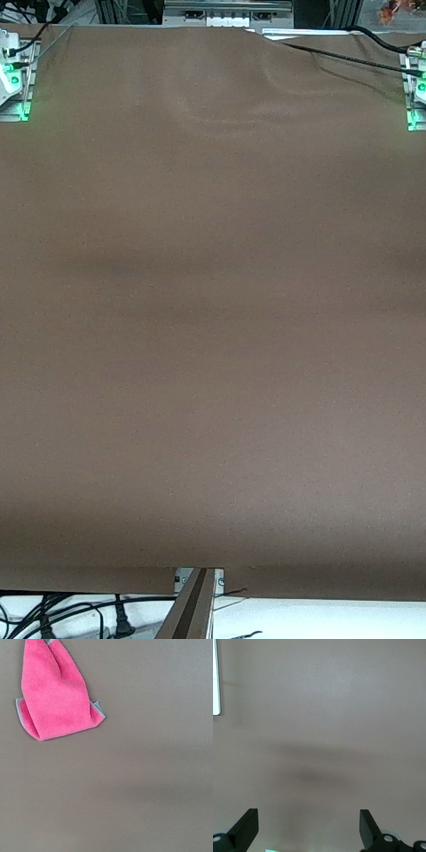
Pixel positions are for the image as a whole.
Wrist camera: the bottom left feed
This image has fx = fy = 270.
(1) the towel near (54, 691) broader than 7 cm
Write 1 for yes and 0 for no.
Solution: 1
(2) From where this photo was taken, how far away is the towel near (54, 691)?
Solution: about 526 mm
